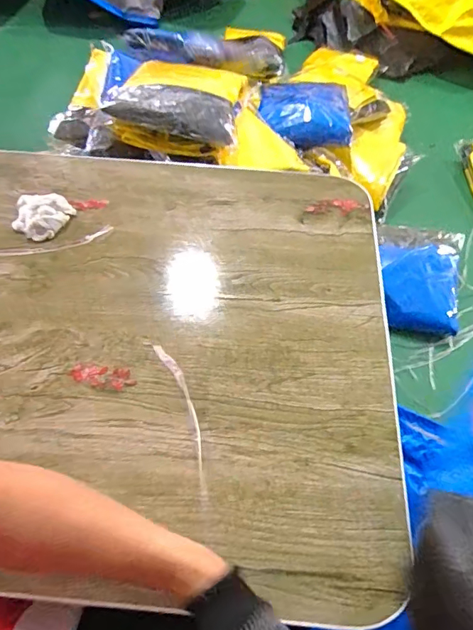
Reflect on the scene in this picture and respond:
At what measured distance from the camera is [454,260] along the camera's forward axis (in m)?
1.146

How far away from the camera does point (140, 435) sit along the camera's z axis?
1.601 feet

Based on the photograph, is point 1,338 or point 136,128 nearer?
point 1,338

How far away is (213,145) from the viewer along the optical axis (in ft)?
2.832

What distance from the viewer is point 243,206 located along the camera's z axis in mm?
687

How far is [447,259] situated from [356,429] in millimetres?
809

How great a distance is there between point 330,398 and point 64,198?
47.9cm

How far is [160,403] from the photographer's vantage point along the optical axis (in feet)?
1.672

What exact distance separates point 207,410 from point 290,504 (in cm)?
13.0

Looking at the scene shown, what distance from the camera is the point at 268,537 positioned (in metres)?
0.435

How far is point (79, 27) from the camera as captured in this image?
6.584ft

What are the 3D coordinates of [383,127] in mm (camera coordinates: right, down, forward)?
(460, -590, 1425)

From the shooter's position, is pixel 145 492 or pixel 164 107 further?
pixel 164 107

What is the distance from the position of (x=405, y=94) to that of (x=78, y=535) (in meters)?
1.825

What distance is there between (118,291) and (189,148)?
41.8cm

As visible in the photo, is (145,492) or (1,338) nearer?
(145,492)

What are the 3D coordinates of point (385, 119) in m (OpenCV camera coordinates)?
(0.472, -0.620, 1.440)

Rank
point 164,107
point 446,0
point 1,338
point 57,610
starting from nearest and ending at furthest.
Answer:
point 57,610, point 1,338, point 164,107, point 446,0

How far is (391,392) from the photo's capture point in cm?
52.1

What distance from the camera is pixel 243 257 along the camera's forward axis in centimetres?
63.0

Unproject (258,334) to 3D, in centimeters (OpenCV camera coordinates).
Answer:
(2.7, 2.4, 56.1)

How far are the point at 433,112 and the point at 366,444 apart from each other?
5.052 ft

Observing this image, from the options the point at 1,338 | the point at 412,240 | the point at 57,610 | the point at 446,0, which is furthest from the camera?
the point at 446,0
